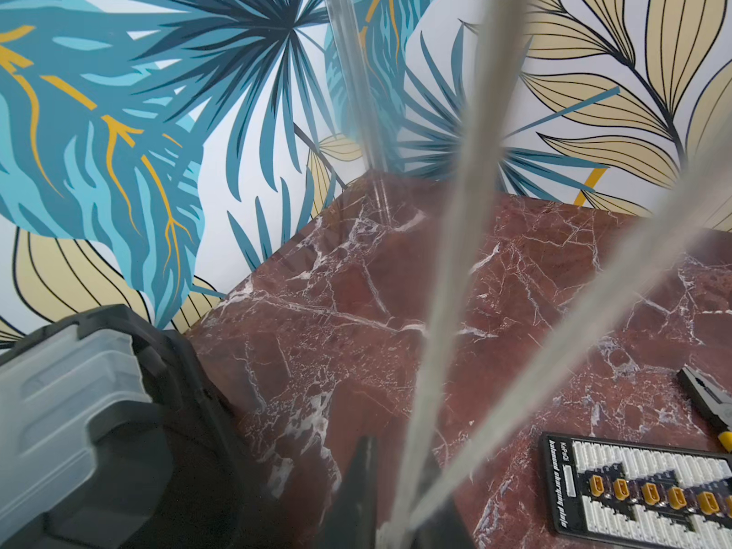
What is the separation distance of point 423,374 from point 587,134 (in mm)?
430

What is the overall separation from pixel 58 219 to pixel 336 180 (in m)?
0.434

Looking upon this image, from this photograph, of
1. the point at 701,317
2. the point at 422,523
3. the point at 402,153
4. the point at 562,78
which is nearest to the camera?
the point at 422,523

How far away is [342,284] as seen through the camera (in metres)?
0.469

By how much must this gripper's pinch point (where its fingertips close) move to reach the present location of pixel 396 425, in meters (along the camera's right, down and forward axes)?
(0.025, 0.094, 0.217)

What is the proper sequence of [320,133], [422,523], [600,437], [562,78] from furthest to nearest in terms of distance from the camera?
1. [320,133]
2. [562,78]
3. [600,437]
4. [422,523]

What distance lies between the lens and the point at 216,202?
19.25 inches

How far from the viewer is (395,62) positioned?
1.861ft

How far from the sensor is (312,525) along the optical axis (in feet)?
0.899

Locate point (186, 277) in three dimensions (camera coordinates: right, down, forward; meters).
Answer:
(-0.264, 0.005, 0.480)

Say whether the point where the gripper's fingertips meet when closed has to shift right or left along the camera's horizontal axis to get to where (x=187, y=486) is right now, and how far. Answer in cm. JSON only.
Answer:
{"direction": "left", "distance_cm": 9.9}

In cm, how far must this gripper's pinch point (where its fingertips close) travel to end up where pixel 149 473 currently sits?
13.5

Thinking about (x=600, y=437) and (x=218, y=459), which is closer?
(x=218, y=459)

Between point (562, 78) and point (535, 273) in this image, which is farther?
point (562, 78)

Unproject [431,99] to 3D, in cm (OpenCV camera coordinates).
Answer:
(12.5, -31.0, 57.1)

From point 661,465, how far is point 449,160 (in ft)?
1.803

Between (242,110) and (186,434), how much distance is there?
444mm

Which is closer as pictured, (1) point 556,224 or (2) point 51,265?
(2) point 51,265

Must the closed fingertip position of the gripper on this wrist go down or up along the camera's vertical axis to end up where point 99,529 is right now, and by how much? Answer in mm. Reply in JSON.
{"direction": "down", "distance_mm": 54}

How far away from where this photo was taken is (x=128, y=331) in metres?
0.239

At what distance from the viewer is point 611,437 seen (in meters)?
0.256

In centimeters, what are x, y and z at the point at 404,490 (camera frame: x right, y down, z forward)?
(3.5, 17.7, 26.7)

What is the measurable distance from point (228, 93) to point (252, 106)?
0.040m

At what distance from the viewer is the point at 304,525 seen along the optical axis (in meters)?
0.275

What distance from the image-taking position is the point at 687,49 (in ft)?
1.095

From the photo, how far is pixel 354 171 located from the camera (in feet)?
2.334

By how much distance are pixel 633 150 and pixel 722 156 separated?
3.79 inches
